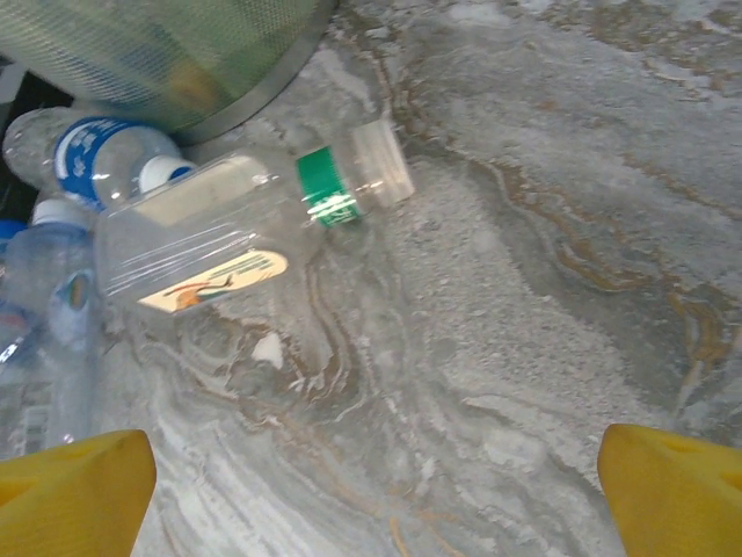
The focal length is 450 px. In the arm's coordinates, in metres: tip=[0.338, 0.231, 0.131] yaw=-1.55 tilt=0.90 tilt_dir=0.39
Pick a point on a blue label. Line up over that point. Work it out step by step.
Blue label: pixel (78, 147)
Where the gripper would land: (487, 451)
Error right in the image ≈ -0.207 m
Error up in the image ≈ 0.172 m
Image right, in the arm's axes = (cos(yaw), sin(yaw)) = (cos(-1.55), sin(-1.55)) = (0.021, -1.000)
Image up, in the arm's axes = (-sin(yaw), cos(yaw)) = (1.000, 0.021)
Move = error right × image right + error up × image up = -0.207 × (0.021, -1.000) + 0.172 × (1.000, 0.021) = (0.168, 0.211) m
Goal = tip + move = (0.338, 0.231) + (0.168, 0.211) = (0.506, 0.442) m
Distance to move = √(0.168² + 0.211²) = 0.270 m
Lined up before the move (within 0.02 m)? 0.270 ≥ 0.02, so no
